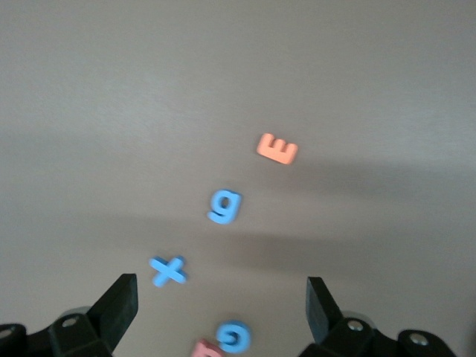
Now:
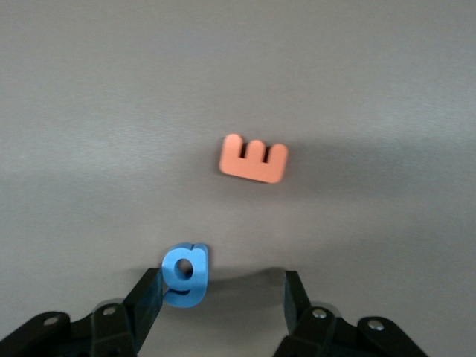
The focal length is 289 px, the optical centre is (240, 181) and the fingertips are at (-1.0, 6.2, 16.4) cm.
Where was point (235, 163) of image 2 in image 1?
[266, 149]
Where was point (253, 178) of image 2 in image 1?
[275, 159]
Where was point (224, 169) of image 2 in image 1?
[258, 151]
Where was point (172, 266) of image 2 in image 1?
[217, 201]
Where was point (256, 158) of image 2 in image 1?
[278, 148]
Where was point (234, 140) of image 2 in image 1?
[268, 136]
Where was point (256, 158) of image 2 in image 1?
[279, 149]
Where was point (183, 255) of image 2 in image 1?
[226, 195]
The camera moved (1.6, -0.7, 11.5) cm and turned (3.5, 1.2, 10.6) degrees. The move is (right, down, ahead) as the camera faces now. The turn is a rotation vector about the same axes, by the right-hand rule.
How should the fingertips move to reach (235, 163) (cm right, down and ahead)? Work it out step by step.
Match in image 1: (266, 149)
Lens distortion: small
Without the rotation = (266, 149) rotated by (-3.5, -1.2, -10.6) degrees = (255, 163)
Disparity in x = 255 − 235 = 20 px
Pixels from centre = 255 − 240 = 15 px
Depth = (focal length × move right − pixels from centre × move ahead) / disparity = (289 × 1.6 − 15 × 11.5) / 20 = (462.4 − 172.5) / 20 = 289.9 / 20 = 14.5 cm
Right of the camera = (x − centre x) × depth / focal length = (235 − 240) × 14.5 / 289 = -0.3 cm
Down from the camera = (y − centre y) × depth / focal length = (163 − 181) × 14.5 / 289 = -0.9 cm
Offset = (right, down, depth) − fingertips = (-0.3, -0.9, 14.5) − (-1.0, 6.2, 16.4) = (0.7, -7.1, -1.9) cm
Would closing now pinch that exact spot? no
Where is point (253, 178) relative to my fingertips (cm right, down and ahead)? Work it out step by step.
Match in image 1: (275, 159)
Lens distortion: small, but the shift is too small to rely on once the turn is undone
Estimated depth ≈ 14.7 cm
Right of the camera = (x − centre x) × depth / focal length = (253 − 240) × 14.7 / 289 = 0.7 cm
Down from the camera = (y − centre y) × depth / focal length = (178 − 181) × 14.7 / 289 = -0.2 cm
Offset = (right, down, depth) − fingertips = (0.7, -0.2, 14.7) − (-1.0, 6.2, 16.4) = (1.7, -6.4, -1.7) cm
Would closing now pinch that exact spot? no
